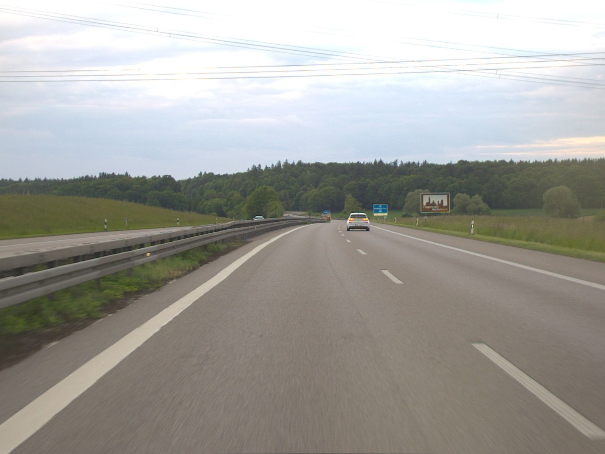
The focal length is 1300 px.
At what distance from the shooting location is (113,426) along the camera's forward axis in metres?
9.00

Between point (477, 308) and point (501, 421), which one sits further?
point (477, 308)

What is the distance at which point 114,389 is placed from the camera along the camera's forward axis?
10.8 metres

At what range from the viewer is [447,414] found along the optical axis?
949cm

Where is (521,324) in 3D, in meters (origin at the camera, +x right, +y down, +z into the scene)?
(2.90, 1.28, 17.11)

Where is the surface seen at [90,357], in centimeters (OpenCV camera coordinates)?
(-211, 129, 1295)

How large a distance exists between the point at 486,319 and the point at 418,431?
9020mm

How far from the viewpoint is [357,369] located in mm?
12122

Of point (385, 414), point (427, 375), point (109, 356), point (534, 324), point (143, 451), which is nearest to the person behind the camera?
point (143, 451)

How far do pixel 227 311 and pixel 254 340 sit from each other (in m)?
4.12

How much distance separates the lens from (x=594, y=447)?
27.1 ft

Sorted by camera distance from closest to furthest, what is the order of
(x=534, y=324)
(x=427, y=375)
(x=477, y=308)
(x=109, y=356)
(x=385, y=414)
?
(x=385, y=414) < (x=427, y=375) < (x=109, y=356) < (x=534, y=324) < (x=477, y=308)

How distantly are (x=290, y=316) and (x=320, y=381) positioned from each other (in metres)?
6.78

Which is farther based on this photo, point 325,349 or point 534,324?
point 534,324

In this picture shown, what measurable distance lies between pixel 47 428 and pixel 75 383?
219 cm

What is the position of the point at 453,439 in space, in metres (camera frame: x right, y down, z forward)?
(1.00, 1.39, 8.51)

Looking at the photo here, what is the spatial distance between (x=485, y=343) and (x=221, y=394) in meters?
4.85

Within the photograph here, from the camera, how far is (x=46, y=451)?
26.3ft

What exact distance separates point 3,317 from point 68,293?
3619 mm

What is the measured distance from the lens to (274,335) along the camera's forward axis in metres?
15.4

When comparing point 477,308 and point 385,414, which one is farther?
point 477,308

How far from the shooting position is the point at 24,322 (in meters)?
15.1

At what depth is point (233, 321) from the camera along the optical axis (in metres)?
17.3
